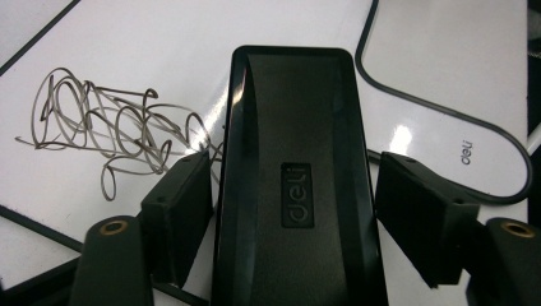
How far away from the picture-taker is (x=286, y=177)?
0.089m

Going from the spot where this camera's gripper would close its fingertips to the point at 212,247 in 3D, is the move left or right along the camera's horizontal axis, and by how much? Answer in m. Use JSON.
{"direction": "left", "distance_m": 0.031}

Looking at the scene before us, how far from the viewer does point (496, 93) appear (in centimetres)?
14.9

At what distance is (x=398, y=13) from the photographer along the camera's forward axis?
17.3 centimetres

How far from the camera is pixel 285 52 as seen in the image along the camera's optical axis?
11.1cm

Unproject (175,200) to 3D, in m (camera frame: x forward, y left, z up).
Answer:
(0.065, 0.022, -0.011)

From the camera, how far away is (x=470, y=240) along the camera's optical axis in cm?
6.3

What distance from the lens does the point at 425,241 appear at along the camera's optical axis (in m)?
0.070

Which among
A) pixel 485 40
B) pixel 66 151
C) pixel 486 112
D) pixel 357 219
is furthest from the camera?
pixel 485 40

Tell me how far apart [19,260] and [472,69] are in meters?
0.234

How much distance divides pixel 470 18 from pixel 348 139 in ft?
0.493

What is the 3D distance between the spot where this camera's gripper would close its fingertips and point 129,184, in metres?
0.070

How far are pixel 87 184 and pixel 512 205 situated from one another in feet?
0.601

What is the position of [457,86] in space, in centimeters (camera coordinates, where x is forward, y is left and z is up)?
(15.0, -10.2, 3.7)

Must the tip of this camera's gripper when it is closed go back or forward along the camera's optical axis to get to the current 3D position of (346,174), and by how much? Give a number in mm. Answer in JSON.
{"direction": "back", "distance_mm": 22}

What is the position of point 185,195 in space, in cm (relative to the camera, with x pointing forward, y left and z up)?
(7.1, 2.2, -1.1)

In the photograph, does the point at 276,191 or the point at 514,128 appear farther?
the point at 514,128

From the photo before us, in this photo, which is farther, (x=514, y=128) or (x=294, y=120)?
(x=514, y=128)

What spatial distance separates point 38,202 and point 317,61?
0.414 ft

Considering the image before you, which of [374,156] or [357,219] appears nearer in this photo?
[357,219]

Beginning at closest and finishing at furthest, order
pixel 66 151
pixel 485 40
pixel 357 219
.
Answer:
1. pixel 357 219
2. pixel 66 151
3. pixel 485 40

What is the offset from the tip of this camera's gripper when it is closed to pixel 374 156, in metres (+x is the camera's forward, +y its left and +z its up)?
(0.013, -0.038, 0.006)

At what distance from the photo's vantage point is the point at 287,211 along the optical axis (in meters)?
0.085

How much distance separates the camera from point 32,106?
0.130 metres

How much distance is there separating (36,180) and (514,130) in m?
0.224

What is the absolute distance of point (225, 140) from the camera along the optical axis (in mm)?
95

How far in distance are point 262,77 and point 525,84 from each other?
0.153m
